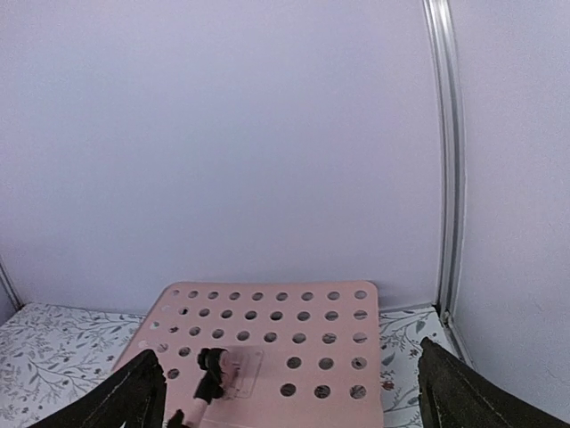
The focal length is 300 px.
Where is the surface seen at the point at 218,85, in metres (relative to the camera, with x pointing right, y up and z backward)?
(-0.105, 0.197, -0.435)

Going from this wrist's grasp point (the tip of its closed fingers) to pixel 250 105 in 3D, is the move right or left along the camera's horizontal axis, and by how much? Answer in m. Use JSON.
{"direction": "left", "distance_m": 0.056}

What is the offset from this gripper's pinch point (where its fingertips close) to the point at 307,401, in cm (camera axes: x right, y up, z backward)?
(2.4, -17.4, -22.2)

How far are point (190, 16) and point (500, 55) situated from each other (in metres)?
0.442

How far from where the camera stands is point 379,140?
0.438 m

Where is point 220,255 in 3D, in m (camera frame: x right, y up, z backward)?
(-0.119, -0.077, -0.536)

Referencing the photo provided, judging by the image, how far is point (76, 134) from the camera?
1.599 feet

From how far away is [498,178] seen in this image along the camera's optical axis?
0.311 metres

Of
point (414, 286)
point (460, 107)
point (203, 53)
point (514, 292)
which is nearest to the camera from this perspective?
point (514, 292)

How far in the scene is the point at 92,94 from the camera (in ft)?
1.501

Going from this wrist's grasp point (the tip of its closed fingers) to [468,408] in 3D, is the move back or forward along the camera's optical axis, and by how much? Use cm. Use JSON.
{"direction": "back", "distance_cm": 3.4}

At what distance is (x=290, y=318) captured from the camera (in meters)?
0.446

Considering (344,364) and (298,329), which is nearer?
(344,364)

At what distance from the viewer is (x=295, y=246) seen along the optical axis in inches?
20.20

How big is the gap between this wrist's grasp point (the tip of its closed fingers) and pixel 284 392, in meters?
0.292

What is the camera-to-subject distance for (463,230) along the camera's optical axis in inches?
17.26

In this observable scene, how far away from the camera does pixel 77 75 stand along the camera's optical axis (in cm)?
44.6

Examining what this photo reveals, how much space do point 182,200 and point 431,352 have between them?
1.592 feet

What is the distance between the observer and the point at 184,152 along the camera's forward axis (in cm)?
47.8

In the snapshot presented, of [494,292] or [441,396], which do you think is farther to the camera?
[494,292]

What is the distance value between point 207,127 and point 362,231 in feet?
0.993

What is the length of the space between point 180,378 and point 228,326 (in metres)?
0.116

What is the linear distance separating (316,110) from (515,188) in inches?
11.56

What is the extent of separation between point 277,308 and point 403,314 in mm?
225

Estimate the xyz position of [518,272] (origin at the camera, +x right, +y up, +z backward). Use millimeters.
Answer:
(265, -68, -273)

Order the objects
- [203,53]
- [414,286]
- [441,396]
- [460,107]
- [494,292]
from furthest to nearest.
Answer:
1. [414,286]
2. [203,53]
3. [460,107]
4. [494,292]
5. [441,396]

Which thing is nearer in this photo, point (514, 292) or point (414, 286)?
point (514, 292)
